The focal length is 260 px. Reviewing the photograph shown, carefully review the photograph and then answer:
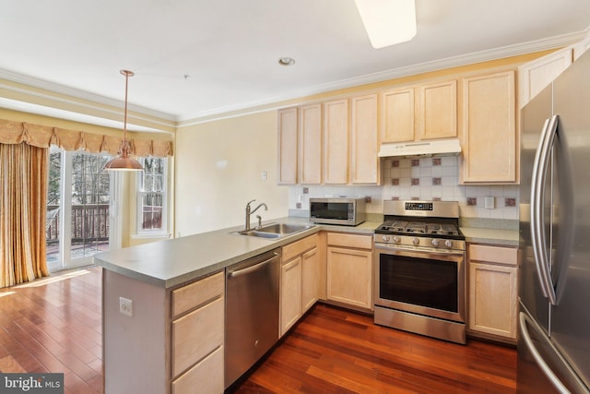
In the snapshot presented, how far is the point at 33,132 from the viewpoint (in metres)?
3.47

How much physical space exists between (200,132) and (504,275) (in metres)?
4.46

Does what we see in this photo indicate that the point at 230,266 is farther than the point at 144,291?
Yes

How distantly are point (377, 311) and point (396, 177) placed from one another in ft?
4.74

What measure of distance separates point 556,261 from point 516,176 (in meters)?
1.62

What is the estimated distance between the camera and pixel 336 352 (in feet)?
6.82

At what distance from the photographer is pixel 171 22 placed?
2.06 meters

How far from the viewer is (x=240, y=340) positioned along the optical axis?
167cm

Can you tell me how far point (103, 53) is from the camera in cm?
254

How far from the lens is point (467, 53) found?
2.51m

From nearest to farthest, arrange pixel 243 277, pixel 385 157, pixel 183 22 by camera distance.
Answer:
1. pixel 243 277
2. pixel 183 22
3. pixel 385 157

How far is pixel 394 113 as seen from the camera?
2678mm

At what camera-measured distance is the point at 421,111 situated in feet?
8.39

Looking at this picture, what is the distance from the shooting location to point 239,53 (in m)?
2.52

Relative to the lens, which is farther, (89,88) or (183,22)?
(89,88)

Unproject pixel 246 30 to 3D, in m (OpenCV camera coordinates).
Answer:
(-0.40, -1.39, 2.16)

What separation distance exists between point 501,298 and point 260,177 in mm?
3016

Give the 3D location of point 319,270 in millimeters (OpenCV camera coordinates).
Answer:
(264, 797, 2801)

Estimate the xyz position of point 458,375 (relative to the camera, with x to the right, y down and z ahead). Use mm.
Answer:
(1152, 1253, 1824)

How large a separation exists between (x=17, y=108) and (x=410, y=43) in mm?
4670

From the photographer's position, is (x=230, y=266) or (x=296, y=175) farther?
(x=296, y=175)

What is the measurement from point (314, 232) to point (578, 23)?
9.09 ft

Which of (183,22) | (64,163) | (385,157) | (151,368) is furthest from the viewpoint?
(64,163)
